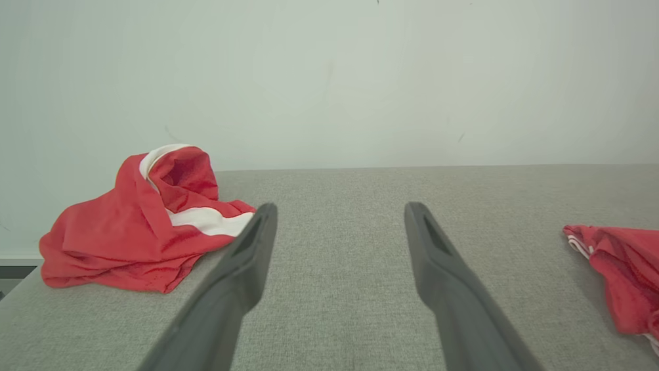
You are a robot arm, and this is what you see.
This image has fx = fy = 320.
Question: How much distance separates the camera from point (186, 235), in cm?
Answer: I'd estimate 29.2cm.

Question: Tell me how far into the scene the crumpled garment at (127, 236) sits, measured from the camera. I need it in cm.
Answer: Close to 29.1cm.

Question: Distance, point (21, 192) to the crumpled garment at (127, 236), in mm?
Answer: ~617mm

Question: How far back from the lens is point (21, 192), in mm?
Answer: The depth is 678mm.

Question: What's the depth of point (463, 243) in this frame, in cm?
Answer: 30.4cm, roughly.

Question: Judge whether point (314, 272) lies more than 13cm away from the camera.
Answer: Yes

